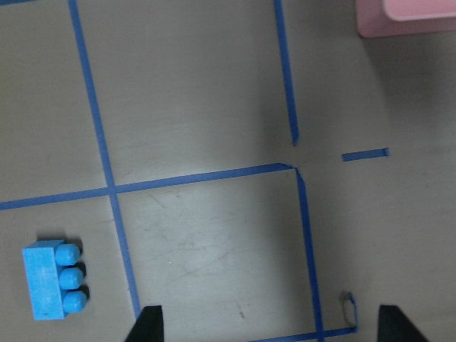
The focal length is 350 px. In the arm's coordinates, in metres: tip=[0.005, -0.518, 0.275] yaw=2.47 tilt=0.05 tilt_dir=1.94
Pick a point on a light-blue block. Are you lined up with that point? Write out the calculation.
Light-blue block: pixel (51, 281)
Going straight down, the gripper lands at: (247, 197)
Gap right in the image ≈ -0.244 m
Gap up in the image ≈ -0.092 m
Image right, in the arm's axes = (cos(yaw), sin(yaw)) = (cos(2.47), sin(2.47)) = (-0.783, 0.622)
Image up, in the arm's axes = (-sin(yaw), cos(yaw)) = (-0.622, -0.783)
Move = gap right × image right + gap up × image up = -0.244 × (-0.783, 0.622) + (-0.092) × (-0.622, -0.783) = (0.248, -0.080) m
Target = tip + move = (0.005, -0.518) + (0.248, -0.080) = (0.253, -0.598) m
Distance to move = √(0.248² + (-0.080)²) = 0.261 m
Lined up (within 0.02 m)? 0.261 ≥ 0.02, so no
